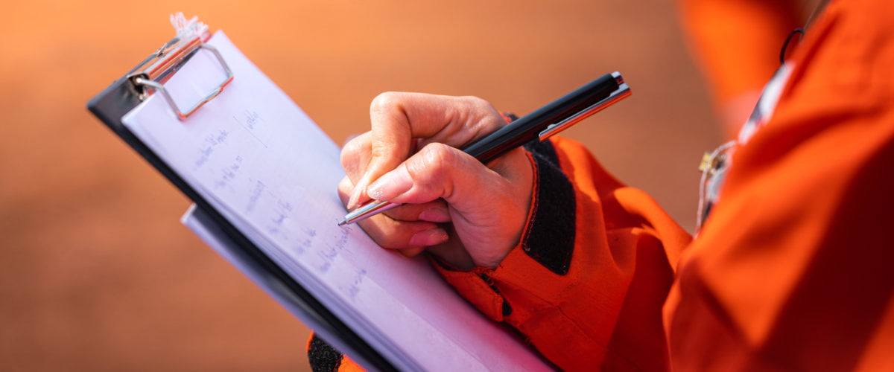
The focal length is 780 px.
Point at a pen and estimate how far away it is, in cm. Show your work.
Location: (531, 128)
Endpoints: (338, 224), (622, 82)
Apparent span = sqrt((622 - 338)**2 + (224 - 82)**2) = 318 px
Actual span ~ 13.1 cm
Distance from the camera = focal length * actual span / apparent span = 780 * 13.1 / 318 = 32.1 cm
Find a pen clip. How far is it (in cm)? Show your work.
Location: (589, 110)
Endpoints: (540, 139), (629, 85)
Apparent span = sqrt((629 - 540)**2 + (139 - 85)**2) = 104 px
Actual span ~ 4.3 cm
Distance from the camera = focal length * actual span / apparent span = 780 * 4.3 / 104 = 32.2 cm
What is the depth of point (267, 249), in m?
0.266
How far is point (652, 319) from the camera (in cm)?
34.1
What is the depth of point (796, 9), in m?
0.334
